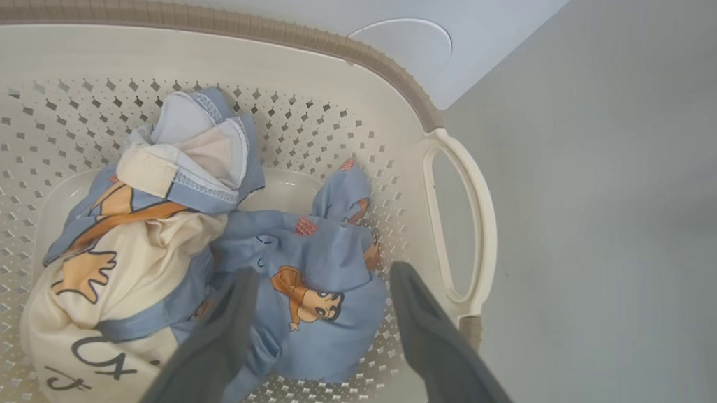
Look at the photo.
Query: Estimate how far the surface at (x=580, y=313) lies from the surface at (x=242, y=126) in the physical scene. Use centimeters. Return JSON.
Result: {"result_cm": 43.9}
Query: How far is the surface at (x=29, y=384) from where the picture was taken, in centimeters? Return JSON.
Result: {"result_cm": 17.1}
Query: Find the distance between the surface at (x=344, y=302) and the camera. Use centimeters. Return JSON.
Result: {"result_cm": 19.9}
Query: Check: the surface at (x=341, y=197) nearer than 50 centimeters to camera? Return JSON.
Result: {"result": true}
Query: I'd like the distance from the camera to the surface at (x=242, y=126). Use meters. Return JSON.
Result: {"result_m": 0.228}
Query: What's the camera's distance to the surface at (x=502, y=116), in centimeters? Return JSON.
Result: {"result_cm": 47.0}
